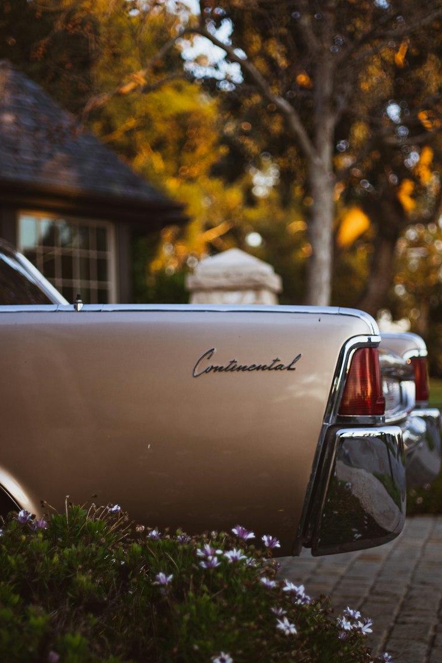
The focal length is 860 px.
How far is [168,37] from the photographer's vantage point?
9246 millimetres

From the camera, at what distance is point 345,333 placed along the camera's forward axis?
3.13 meters

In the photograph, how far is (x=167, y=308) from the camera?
316 centimetres

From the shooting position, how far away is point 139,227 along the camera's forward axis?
43.7 ft

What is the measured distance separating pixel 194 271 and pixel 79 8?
4.08m

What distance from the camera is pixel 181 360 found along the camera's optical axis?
3.05 meters

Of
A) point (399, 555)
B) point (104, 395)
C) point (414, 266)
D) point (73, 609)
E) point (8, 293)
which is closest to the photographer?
point (73, 609)

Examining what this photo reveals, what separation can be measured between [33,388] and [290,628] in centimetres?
134

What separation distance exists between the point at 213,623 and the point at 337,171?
48.1ft

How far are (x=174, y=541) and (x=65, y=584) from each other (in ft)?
1.14

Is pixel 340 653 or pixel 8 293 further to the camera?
pixel 8 293

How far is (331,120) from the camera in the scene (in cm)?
991

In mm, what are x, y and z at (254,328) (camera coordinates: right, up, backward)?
(119, 11, -3081)

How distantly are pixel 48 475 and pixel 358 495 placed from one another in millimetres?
1121

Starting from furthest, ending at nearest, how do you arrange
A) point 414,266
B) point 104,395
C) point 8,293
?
point 414,266 > point 8,293 > point 104,395

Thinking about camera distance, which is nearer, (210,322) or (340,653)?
(340,653)

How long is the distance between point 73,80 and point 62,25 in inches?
47.0

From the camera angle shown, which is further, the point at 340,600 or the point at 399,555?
the point at 399,555

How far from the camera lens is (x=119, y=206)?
40.8 feet

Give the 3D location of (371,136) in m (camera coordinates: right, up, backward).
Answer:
(1.81, 2.34, -10.40)

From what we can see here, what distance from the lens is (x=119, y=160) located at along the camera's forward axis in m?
13.4

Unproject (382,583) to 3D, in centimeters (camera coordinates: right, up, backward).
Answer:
(96, -150, -507)

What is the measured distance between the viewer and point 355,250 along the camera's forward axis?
3592cm
